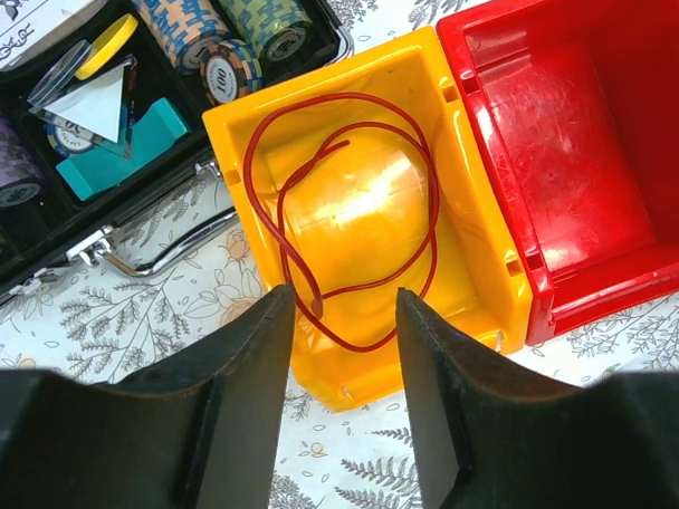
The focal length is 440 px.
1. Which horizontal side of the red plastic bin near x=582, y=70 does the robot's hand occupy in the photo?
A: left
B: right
A
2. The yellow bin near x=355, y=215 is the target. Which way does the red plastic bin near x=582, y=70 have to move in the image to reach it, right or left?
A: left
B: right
A
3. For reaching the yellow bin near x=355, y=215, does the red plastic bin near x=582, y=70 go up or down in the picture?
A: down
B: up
A
